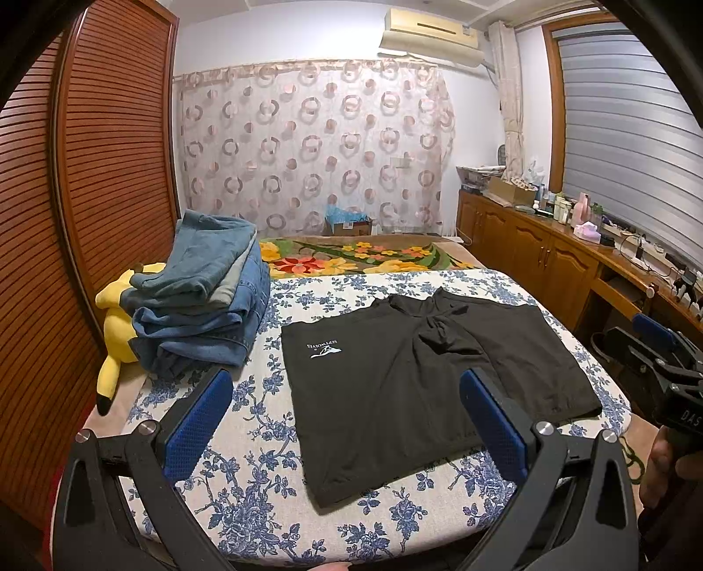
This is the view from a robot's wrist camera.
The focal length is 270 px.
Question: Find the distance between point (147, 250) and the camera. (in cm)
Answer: Roughly 84.2 cm from the viewpoint.

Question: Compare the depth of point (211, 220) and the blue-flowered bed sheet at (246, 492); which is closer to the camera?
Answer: The blue-flowered bed sheet at (246, 492) is closer to the camera.

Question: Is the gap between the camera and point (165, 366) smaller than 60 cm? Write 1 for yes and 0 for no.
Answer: 1

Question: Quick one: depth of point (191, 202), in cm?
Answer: Depth: 188.1 cm.

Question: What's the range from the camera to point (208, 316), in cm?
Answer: Roughly 27.5 cm.

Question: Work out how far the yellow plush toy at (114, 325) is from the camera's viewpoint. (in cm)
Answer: It's 47.0 cm away.

